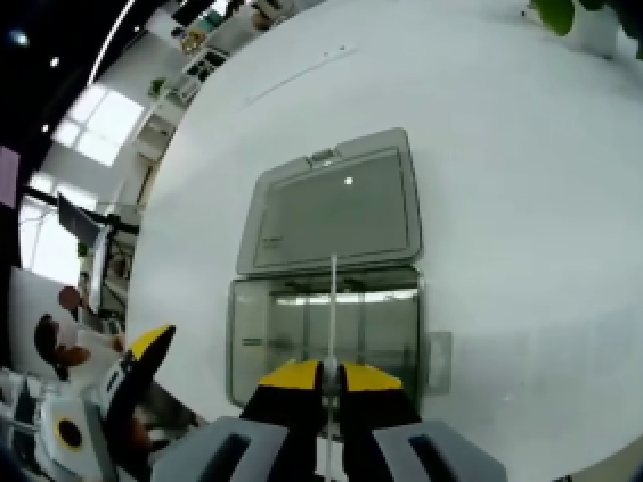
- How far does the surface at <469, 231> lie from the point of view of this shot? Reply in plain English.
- It's 15.7 cm away.
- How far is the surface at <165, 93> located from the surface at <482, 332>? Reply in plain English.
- Around 395.0 cm.
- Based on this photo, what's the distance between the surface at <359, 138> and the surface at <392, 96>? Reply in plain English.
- Around 9.8 cm, point to point.
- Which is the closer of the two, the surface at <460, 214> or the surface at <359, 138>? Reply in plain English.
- Should be the surface at <460, 214>.
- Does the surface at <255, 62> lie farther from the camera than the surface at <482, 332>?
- yes
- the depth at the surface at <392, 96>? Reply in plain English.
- That's 23.7 cm.
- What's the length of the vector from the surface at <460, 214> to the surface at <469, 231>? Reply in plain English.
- It's about 1.6 cm.
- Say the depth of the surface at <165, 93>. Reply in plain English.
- The surface at <165, 93> sits about 242.0 cm away.
